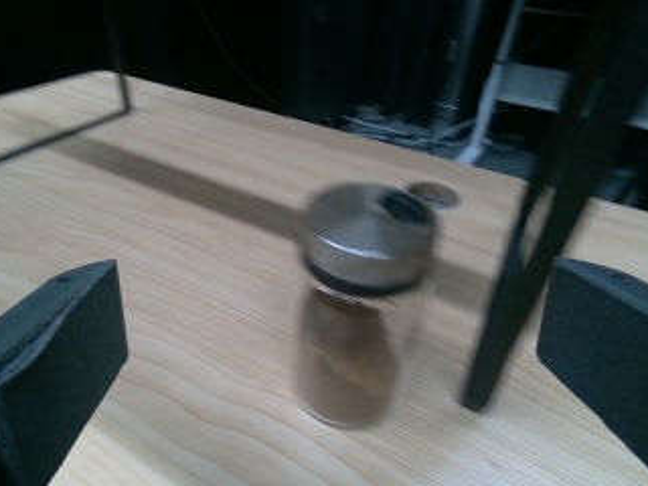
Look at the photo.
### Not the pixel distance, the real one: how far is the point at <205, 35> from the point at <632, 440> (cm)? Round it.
164 cm

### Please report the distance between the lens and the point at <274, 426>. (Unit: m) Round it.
0.23 m

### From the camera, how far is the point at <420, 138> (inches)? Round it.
83 in

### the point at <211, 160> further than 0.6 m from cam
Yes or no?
no

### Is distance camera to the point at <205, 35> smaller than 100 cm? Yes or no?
no

